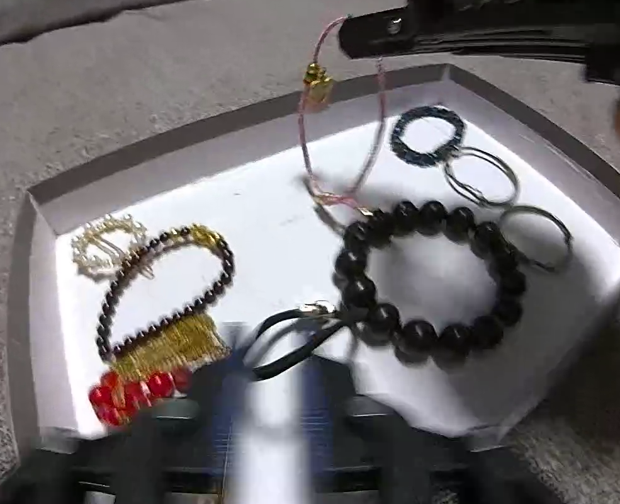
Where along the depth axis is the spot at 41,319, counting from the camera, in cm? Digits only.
13.0

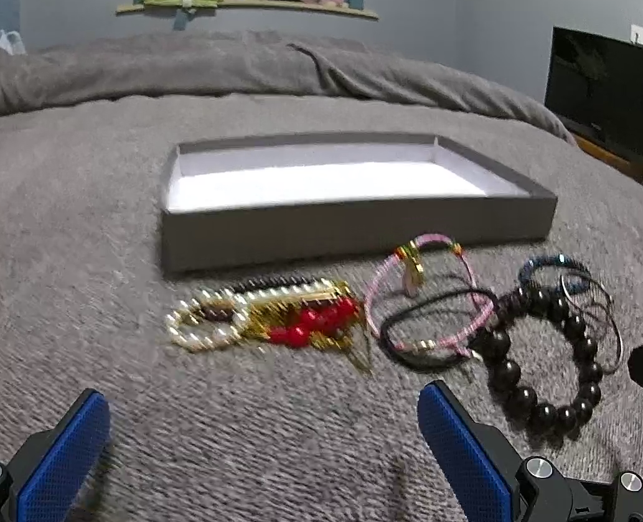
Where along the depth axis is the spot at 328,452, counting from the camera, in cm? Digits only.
12.0

